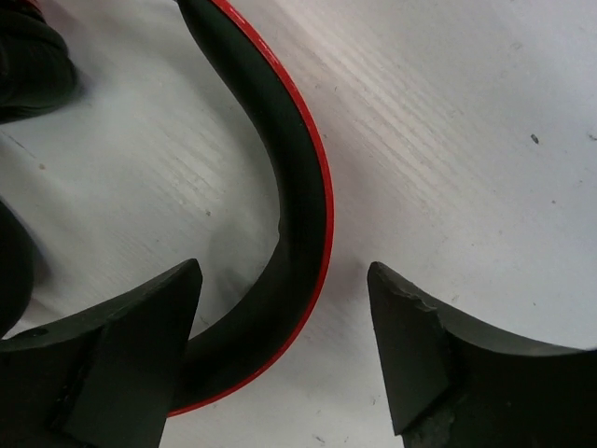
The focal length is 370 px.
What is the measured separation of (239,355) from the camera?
15.3 cm

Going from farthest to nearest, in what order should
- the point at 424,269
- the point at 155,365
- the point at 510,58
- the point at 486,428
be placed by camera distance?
1. the point at 424,269
2. the point at 510,58
3. the point at 155,365
4. the point at 486,428

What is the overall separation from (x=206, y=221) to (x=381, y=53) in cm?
9.3

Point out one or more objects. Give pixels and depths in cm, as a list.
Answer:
- headband (298, 187): 13.4 cm

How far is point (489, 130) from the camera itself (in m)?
0.137

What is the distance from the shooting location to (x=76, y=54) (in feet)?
0.440

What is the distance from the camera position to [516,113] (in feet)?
0.440

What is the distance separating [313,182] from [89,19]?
0.328 ft

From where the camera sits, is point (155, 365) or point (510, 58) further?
point (510, 58)

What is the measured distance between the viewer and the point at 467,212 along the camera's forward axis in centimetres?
14.7

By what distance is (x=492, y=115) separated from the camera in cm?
13.5

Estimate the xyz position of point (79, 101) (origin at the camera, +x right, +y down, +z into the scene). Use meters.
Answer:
(-0.085, -0.049, 0.139)

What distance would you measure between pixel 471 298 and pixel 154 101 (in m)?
0.154

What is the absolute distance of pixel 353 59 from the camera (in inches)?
5.14

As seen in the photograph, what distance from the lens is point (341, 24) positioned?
5.00 inches

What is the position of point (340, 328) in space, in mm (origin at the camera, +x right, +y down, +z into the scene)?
(19, 45, 167)

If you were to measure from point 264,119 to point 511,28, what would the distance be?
0.300 ft

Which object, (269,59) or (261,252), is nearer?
(269,59)
